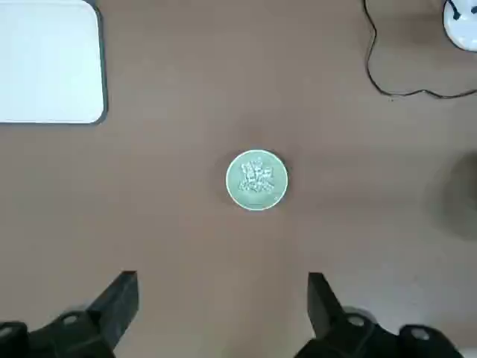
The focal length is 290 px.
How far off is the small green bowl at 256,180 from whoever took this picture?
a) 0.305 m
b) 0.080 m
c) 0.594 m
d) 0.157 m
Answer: c
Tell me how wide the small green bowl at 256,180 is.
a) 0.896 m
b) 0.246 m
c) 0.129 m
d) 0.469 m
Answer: c
